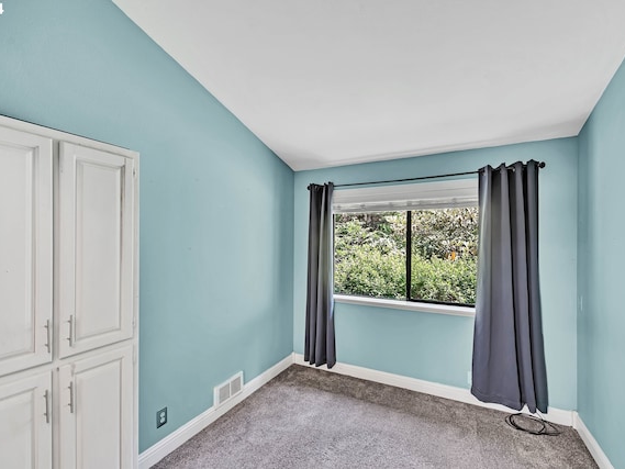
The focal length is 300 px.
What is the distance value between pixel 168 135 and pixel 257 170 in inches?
39.3

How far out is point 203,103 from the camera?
229 centimetres

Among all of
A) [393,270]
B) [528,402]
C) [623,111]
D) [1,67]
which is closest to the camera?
[1,67]

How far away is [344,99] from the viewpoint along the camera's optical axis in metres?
2.18

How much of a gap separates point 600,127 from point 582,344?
5.00ft

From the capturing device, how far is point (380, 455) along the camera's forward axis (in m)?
2.03

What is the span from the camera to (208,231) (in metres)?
2.35

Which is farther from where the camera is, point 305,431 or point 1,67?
point 305,431

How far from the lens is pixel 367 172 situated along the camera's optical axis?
10.4ft

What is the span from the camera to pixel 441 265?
2966 millimetres

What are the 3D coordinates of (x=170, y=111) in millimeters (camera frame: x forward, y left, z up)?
(2036, 963, 835)

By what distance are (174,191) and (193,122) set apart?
0.56m

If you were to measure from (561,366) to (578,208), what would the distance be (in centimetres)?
124

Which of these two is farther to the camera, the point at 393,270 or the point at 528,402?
the point at 393,270

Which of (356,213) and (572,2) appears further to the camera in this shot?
(356,213)

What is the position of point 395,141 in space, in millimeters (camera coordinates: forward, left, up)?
(2681, -731, 820)

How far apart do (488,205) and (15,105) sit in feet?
9.95

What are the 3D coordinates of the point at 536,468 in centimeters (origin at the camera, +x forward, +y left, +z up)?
(194, -140, -147)

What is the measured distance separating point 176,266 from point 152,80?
3.98 ft

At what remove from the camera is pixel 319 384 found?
3.00 m

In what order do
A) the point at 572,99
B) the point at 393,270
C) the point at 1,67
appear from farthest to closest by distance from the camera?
the point at 393,270, the point at 572,99, the point at 1,67

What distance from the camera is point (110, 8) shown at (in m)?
1.68

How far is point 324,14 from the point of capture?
155 cm
